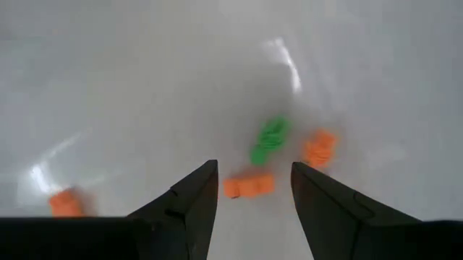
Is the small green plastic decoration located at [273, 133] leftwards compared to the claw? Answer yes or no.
No.
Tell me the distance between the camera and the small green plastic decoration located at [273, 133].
15.7 cm.
